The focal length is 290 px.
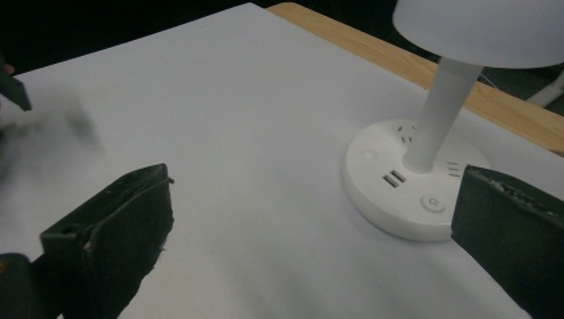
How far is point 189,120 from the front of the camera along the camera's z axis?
336mm

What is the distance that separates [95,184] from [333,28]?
0.449 m

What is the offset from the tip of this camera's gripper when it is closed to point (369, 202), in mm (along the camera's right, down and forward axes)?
(57, 24, 105)

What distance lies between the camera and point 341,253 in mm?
221

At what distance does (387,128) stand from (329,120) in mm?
74

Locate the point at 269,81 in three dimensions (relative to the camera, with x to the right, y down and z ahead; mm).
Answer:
(-15, -104, 381)

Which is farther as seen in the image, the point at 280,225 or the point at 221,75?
the point at 221,75

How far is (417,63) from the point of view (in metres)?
0.432

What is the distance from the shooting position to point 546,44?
0.124m

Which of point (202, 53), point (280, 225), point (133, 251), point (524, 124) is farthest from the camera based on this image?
point (202, 53)

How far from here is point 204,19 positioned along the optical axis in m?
0.523

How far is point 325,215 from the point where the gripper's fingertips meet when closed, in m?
0.139

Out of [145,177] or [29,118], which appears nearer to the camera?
[145,177]

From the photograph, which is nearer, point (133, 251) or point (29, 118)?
point (133, 251)

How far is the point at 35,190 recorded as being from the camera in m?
0.275

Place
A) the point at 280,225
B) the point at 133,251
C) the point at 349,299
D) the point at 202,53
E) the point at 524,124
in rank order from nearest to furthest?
the point at 133,251 → the point at 349,299 → the point at 280,225 → the point at 524,124 → the point at 202,53

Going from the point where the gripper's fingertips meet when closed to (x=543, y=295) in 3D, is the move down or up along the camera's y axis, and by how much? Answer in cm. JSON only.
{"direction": "down", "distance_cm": 2.1}

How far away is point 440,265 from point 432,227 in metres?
0.032

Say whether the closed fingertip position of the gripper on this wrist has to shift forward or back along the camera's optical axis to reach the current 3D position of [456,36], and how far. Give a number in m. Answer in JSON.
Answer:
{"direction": "forward", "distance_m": 0.020}

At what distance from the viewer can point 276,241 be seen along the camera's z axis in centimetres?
23.0

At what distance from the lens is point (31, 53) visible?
46.3 cm

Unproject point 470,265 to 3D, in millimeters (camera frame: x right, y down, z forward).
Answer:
(138, 77, 209)

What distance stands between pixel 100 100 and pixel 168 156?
154 millimetres

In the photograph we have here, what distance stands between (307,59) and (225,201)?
0.256 metres

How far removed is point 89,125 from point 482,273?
41.0 centimetres

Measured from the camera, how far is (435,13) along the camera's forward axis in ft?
0.447

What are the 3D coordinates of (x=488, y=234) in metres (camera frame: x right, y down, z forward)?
(0.055, 0.020, 0.075)
